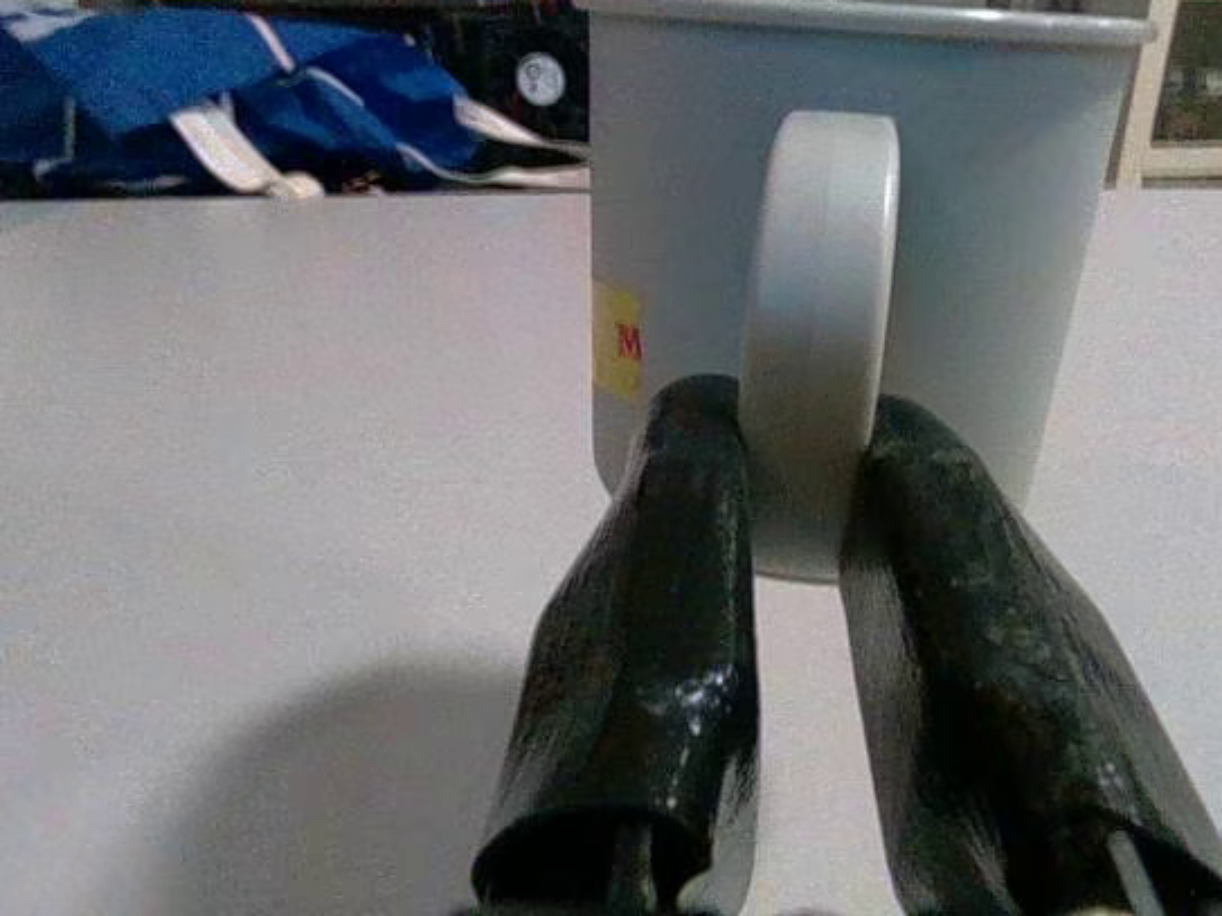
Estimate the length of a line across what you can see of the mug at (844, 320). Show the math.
Physical size ≈ 6.1 cm
Endpoints: (829, 580), (864, 3)
Apparent size = √((864 - 829)² + (580 - 3)²) = 578 px
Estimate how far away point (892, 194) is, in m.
0.087
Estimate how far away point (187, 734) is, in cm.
18.1
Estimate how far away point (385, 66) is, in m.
0.749
